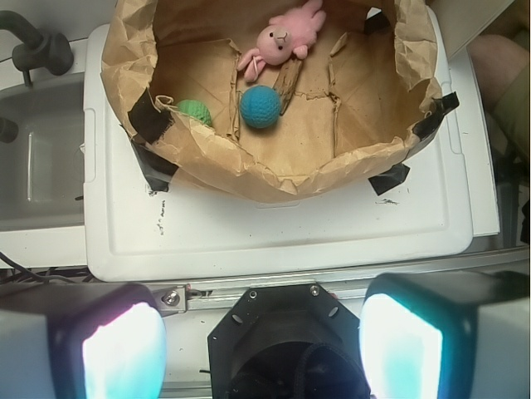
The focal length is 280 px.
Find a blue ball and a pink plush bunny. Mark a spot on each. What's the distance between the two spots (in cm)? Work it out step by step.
Blue ball: pixel (260, 106), depth ≈ 25.0 cm
Pink plush bunny: pixel (281, 39), depth ≈ 25.2 cm
Gap across the image ≈ 6.9 cm
Depth gap = 25.2 − 25.0 = 0.2 cm
Total distance = √(gap across the image² + depth gap²) = √(6.9² + 0.2²) = 6.9 cm
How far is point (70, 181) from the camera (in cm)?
27.5
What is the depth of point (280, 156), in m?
0.274
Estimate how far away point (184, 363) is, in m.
0.260
